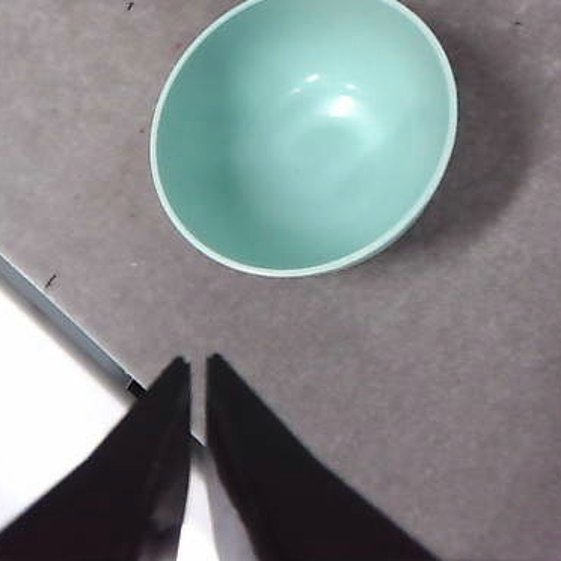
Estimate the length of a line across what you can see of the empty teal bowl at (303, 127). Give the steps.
True size ~ 11.8 cm
Edges: (150, 130), (456, 130)
Apparent size = 456 - 150 = 306 px
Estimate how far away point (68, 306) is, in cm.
33.9
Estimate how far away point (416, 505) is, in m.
0.256
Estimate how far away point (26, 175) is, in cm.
37.3
